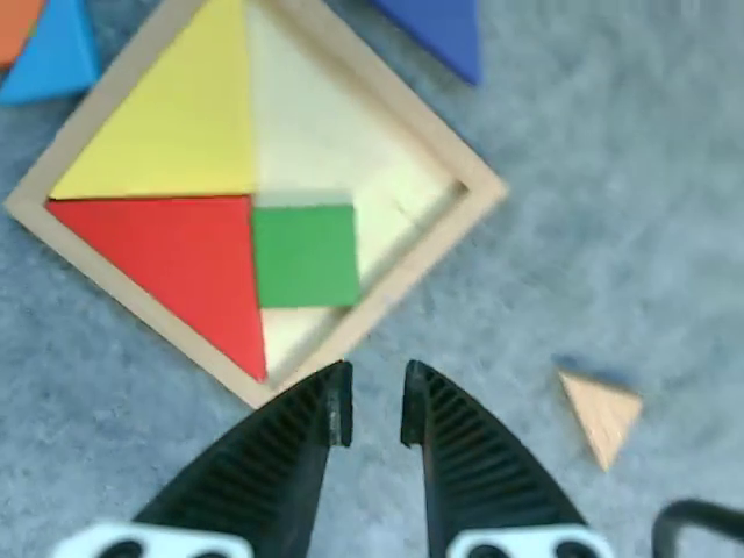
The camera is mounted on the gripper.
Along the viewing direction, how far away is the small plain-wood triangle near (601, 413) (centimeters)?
19.6 cm.

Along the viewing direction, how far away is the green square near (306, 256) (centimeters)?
17.8 cm.

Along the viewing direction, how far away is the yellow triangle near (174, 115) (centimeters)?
16.8 cm.

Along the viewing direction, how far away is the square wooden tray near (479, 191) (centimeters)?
17.7 cm.

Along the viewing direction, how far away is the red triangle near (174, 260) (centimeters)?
17.9 cm.

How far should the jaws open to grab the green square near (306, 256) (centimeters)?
3.5 cm.

